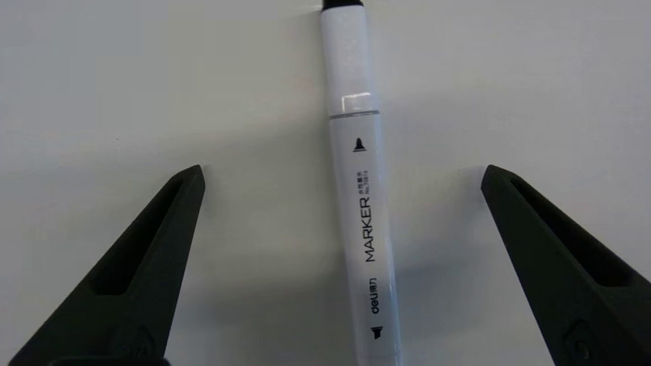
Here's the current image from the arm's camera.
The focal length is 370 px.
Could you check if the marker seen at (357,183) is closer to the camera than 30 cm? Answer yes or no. yes
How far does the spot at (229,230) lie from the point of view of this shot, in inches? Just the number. 5.3
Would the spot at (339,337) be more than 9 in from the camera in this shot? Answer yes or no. no
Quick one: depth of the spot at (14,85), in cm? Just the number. 12.7
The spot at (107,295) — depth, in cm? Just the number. 6.9
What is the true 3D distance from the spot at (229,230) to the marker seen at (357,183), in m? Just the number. 0.052
